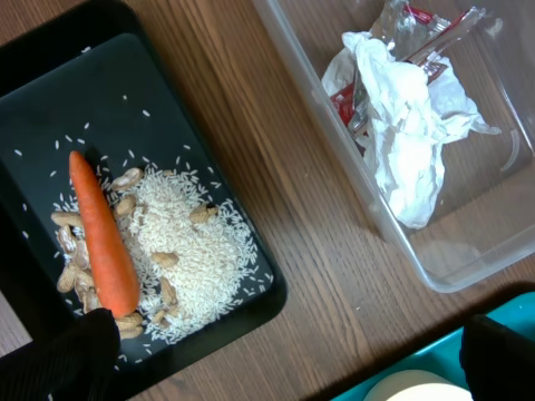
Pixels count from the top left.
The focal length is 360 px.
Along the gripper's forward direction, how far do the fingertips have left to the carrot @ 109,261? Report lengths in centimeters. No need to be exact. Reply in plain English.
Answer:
Looking down the gripper's axis, the fingertips are behind the carrot @ 109,261 by 16 centimeters.
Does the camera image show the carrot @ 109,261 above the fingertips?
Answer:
Yes.
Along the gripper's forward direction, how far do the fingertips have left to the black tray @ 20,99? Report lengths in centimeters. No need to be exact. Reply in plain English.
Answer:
Looking down the gripper's axis, the fingertips are behind the black tray @ 20,99 by 23 centimeters.
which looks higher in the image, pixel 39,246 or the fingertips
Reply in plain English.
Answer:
Pixel 39,246 is higher in the image.
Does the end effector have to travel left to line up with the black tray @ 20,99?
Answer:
yes
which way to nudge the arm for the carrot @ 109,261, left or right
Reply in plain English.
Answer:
In the photo, the carrot @ 109,261 is found to the left of the gripper.
